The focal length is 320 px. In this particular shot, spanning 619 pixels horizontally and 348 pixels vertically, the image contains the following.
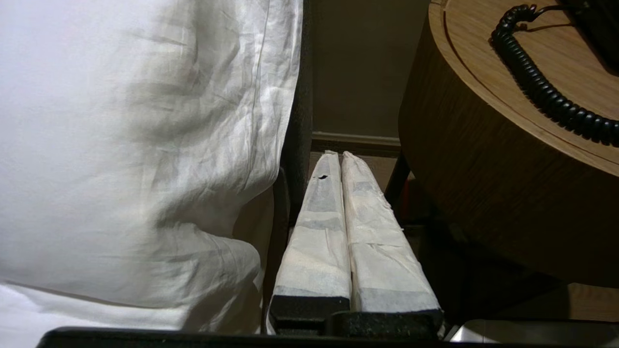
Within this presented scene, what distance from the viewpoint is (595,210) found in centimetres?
23.7

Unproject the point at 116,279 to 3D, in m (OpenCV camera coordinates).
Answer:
(-0.107, 0.056, 0.173)

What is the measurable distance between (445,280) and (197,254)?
704mm

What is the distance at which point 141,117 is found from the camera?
0.18 meters

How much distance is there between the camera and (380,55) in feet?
2.17

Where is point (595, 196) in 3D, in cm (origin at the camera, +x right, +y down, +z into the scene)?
(20.8, 1.4, 23.0)

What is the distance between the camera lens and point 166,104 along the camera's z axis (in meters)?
0.19

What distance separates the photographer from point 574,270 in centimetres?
30.2

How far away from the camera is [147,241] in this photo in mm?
173

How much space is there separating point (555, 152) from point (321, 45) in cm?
51.5

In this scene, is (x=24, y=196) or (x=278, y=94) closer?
(x=24, y=196)

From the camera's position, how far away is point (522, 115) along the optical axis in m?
0.25

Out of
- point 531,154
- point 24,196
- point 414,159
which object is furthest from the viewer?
point 414,159

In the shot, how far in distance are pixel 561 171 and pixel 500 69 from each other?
0.351ft

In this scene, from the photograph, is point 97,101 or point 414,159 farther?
point 414,159

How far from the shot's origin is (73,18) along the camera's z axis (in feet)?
0.59

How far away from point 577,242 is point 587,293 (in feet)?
2.11
